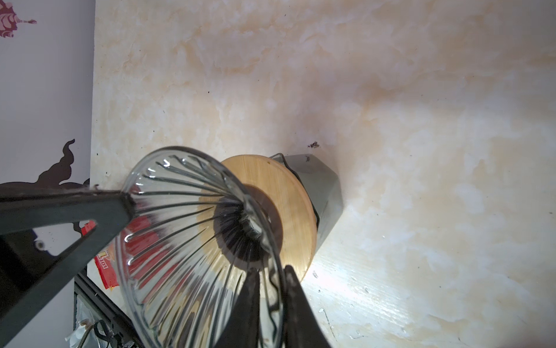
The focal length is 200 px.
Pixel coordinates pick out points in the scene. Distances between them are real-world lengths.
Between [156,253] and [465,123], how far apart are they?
0.257 metres

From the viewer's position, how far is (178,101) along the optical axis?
1.032ft

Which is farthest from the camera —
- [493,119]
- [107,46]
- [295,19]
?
[107,46]

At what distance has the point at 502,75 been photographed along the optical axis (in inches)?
6.30

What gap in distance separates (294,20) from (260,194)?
20.4 centimetres

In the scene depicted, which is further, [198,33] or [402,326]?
[198,33]

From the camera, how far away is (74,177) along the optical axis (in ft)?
1.605

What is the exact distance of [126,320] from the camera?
434 mm

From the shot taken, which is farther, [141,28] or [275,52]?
[141,28]

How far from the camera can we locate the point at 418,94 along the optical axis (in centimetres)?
18.3

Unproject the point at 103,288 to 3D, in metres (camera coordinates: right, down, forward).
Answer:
(-0.424, 0.260, 0.472)

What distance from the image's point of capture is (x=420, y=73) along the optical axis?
181mm

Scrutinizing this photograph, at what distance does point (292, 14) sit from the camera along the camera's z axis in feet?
0.735

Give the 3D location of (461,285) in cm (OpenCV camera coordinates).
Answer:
(16.0, 9.1, 18.4)

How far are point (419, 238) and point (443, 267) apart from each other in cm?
2.8

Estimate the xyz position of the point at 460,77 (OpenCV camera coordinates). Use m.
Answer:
(0.154, -0.077, 0.170)

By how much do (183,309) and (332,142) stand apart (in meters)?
0.189

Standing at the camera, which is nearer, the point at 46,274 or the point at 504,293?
the point at 46,274

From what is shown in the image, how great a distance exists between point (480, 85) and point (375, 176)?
0.105 m

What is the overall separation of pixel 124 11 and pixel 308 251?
0.526 m

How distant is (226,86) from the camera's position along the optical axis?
272 mm

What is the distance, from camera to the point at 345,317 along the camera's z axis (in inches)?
9.04

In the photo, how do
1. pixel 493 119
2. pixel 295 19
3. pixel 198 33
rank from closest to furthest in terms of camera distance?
pixel 493 119, pixel 295 19, pixel 198 33
